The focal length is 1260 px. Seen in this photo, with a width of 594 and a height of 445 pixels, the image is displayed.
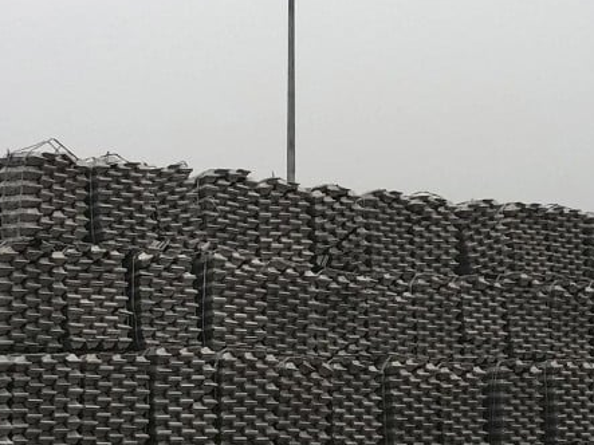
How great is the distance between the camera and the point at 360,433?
18.8 m

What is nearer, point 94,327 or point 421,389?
point 94,327

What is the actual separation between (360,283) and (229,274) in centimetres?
256

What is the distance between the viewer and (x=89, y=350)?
1652cm

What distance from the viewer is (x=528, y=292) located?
21431 millimetres

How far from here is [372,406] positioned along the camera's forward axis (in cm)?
1897

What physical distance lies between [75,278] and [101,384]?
142cm

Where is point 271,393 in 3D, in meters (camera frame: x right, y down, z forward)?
(-0.36, 2.43, 17.80)

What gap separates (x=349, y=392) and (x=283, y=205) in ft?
9.85

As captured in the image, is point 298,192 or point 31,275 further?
point 298,192

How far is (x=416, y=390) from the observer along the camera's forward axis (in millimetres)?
19514

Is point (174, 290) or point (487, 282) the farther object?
point (487, 282)

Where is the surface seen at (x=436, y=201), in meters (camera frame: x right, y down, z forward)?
(2.35, -0.35, 21.18)

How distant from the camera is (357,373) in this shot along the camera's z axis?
19.0m

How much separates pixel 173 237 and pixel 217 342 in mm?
1624

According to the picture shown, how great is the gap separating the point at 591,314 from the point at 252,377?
7.35 m

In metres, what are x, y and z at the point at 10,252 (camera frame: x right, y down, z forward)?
(-3.62, 0.39, 15.94)

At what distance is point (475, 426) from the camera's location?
20071 mm

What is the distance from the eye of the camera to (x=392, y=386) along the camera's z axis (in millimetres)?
19306

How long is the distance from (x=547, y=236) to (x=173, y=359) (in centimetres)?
834

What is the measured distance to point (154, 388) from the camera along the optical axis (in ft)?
55.0
